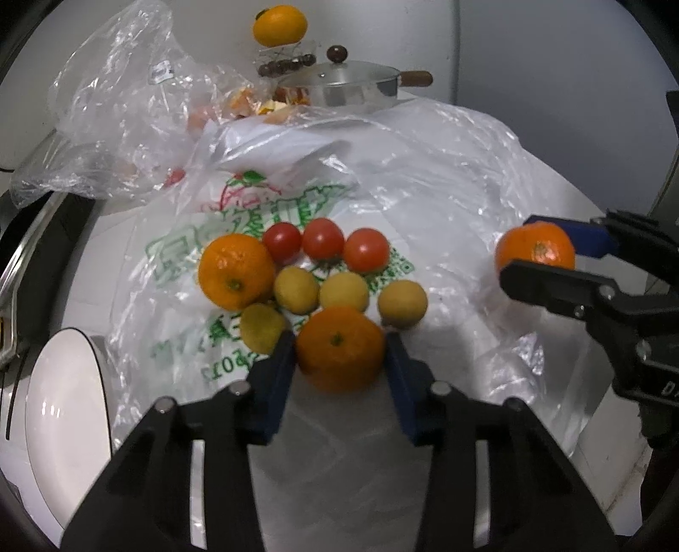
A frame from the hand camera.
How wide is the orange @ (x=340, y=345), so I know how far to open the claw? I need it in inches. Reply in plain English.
To grasp the orange @ (x=340, y=345), the gripper must open about 1.5 inches.

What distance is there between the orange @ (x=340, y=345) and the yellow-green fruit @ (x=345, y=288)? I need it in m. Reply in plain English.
The segment joining the orange @ (x=340, y=345) and the yellow-green fruit @ (x=345, y=288) has a length of 0.039 metres.

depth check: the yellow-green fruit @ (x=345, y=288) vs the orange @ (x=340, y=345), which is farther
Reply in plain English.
Of the two, the yellow-green fruit @ (x=345, y=288) and the orange @ (x=340, y=345), the farther is the yellow-green fruit.

